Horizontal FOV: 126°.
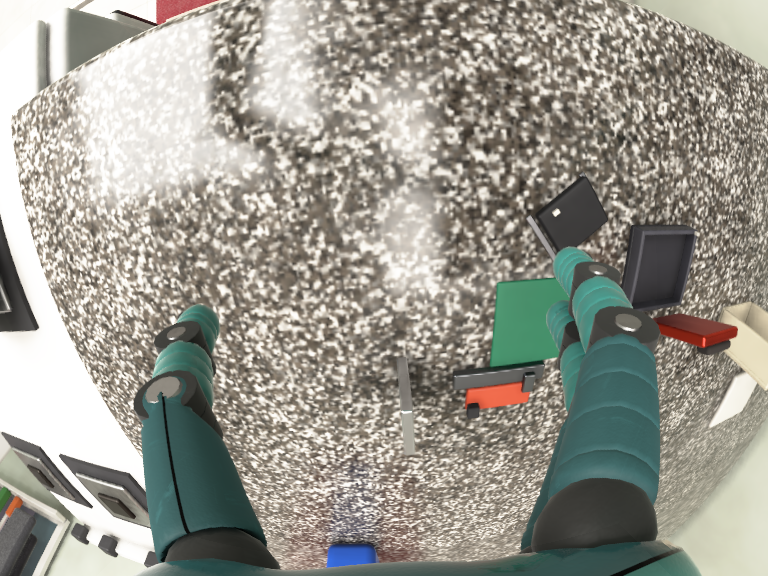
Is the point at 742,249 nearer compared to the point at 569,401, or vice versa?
the point at 569,401

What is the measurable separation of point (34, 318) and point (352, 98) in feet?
1.826

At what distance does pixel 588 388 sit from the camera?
5.6cm

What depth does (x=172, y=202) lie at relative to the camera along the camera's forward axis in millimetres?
263

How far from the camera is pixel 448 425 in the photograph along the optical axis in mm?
377

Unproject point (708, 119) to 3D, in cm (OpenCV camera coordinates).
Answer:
(34.6, -18.0, 22.3)

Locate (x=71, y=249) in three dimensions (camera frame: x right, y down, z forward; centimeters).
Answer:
(-34.8, -4.3, 27.5)

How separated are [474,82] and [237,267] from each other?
251 mm

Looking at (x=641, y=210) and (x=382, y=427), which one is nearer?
(x=641, y=210)

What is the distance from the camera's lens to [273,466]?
41.2 centimetres

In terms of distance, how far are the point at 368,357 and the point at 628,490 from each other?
1.005ft

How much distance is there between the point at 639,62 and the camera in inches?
8.22

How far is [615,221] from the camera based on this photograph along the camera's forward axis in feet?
0.904

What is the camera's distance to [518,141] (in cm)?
24.8

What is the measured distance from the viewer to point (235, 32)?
205 millimetres

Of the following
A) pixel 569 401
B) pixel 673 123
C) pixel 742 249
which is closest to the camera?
pixel 569 401

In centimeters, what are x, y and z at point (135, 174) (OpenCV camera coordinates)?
(-22.6, -10.3, 24.9)

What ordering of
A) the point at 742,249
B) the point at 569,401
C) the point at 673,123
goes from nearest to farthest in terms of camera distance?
the point at 569,401, the point at 673,123, the point at 742,249

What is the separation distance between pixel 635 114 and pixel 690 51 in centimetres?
12.2

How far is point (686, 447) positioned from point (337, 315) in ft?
2.422

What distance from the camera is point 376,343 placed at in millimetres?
326

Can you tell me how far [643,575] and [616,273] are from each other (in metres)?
0.094

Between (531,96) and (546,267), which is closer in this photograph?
(531,96)
